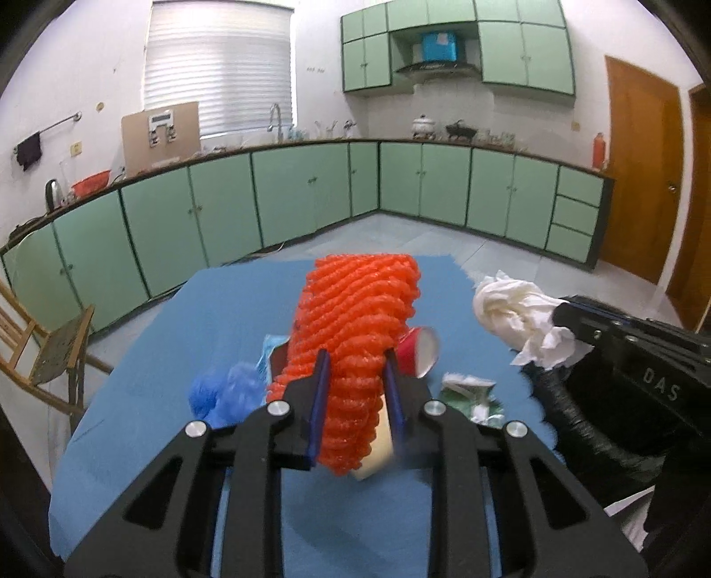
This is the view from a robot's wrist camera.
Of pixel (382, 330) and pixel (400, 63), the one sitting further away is pixel (400, 63).
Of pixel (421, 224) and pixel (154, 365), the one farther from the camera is pixel (421, 224).
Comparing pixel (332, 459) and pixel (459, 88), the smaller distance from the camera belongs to pixel (332, 459).
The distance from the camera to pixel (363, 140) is two hundred twenty-nine centimetres.
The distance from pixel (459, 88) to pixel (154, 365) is three hundred seven centimetres.
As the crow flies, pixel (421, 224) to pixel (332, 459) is two hundred fifty-one centimetres.
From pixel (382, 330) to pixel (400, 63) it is three hundred eight centimetres.
